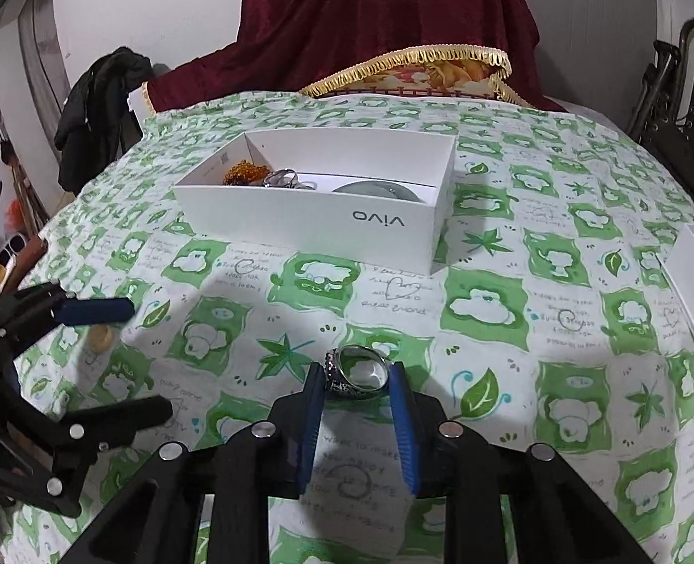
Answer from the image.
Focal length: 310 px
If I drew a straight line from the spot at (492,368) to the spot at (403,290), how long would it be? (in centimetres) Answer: Roughly 6.1 cm.
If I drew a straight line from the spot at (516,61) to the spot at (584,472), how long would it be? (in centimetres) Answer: Roughly 49.3 cm.
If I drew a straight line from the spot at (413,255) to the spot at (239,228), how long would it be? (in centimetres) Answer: Roughly 11.6 cm.
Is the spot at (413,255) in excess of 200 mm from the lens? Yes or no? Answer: No.
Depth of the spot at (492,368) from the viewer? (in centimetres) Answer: Roughly 11.9 cm.
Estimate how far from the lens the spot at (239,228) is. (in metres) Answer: Roughly 0.195 m.
